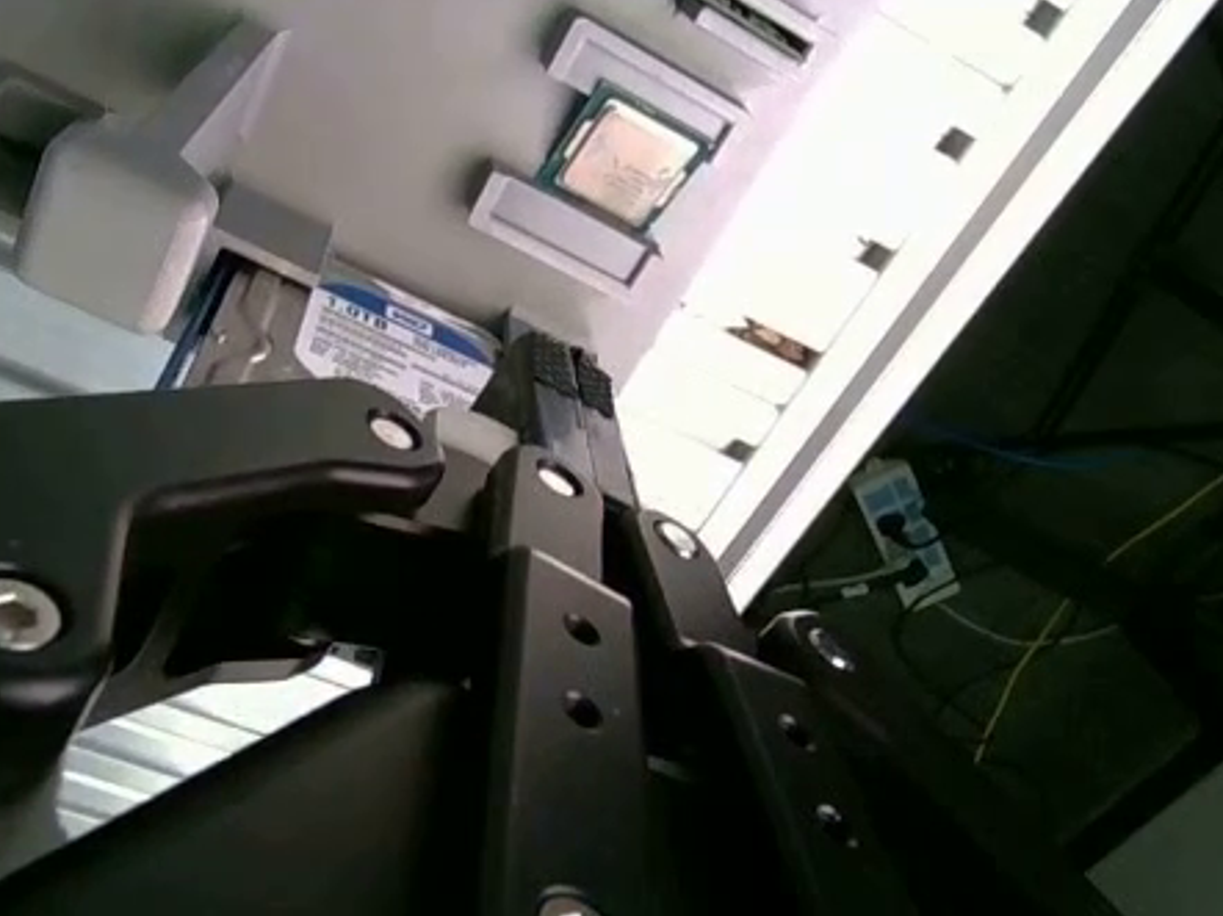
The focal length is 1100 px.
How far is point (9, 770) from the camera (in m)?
0.068
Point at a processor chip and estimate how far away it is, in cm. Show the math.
Position in the image: (626, 161)
Edges: (570, 132), (680, 190)
Size in pixels = sqrt((680 - 570)**2 + (190 - 132)**2) = 124 px
Actual size ~ 3.7 cm
Depth = focal length * actual size / size in pixels = 1100 * 3.7 / 124 = 32.8 cm
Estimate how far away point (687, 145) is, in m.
0.311
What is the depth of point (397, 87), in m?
0.312
